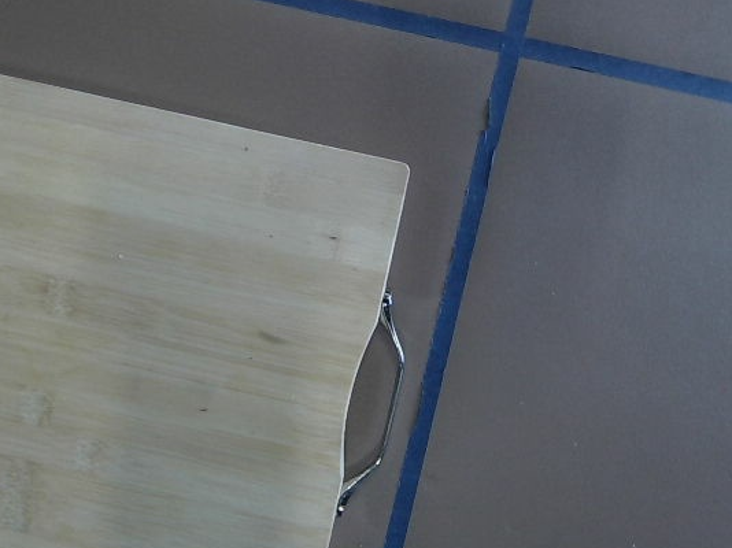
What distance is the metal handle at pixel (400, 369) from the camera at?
The metal handle at pixel (400, 369) sits about 32.8 cm away.
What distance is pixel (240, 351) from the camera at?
Pixel (240, 351) sits about 31.8 cm away.
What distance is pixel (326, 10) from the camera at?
Pixel (326, 10) sits about 31.8 cm away.
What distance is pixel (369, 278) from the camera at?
Pixel (369, 278) sits about 31.5 cm away.
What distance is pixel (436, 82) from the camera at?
Pixel (436, 82) sits about 31.9 cm away.
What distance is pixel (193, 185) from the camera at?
Pixel (193, 185) sits about 31.4 cm away.
